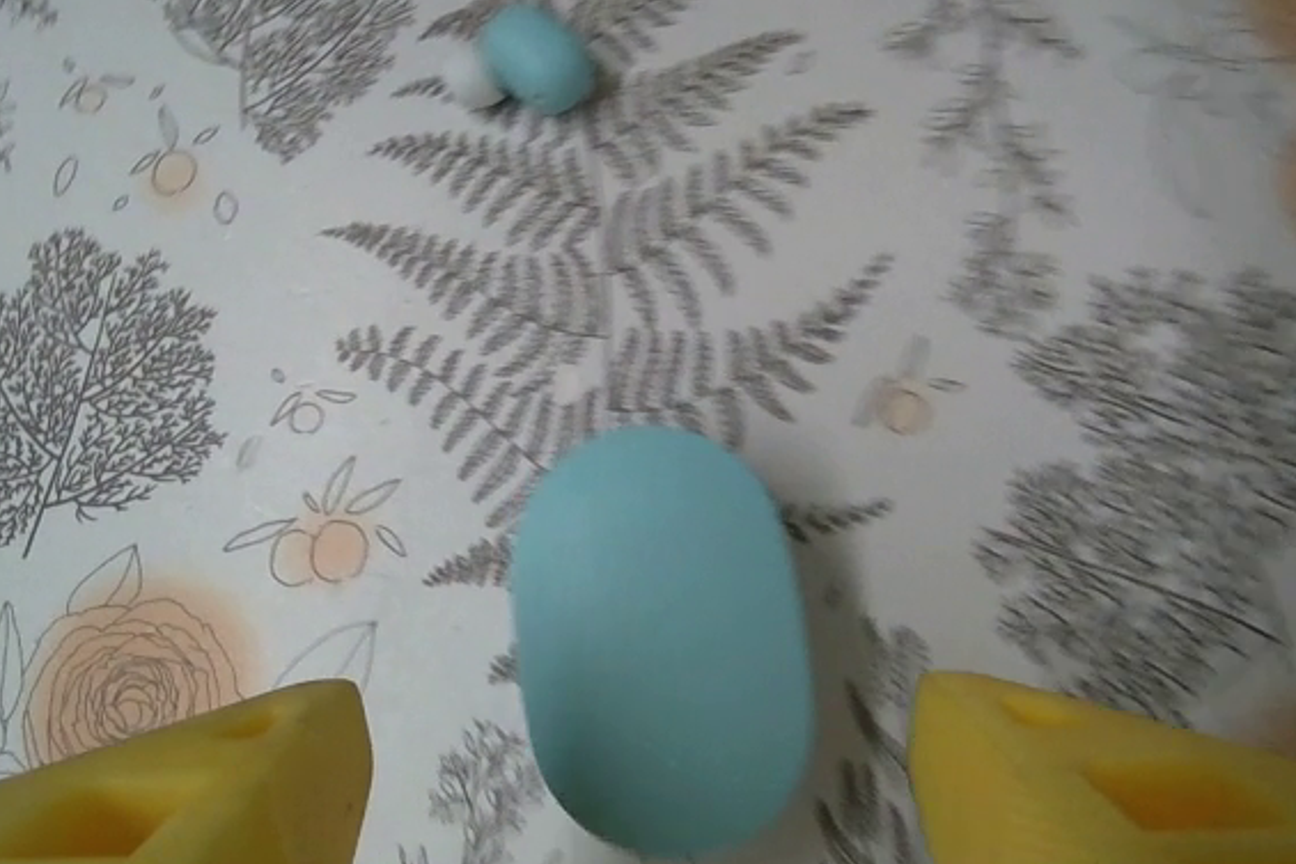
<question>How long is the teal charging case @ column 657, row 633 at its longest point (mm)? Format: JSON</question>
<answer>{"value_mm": 59}</answer>
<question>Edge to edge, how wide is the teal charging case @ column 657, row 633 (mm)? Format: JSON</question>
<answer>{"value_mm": 40}</answer>
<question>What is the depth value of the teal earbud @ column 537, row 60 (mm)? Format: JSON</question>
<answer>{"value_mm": 159}</answer>
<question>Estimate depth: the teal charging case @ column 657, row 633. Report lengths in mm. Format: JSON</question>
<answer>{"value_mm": 123}</answer>
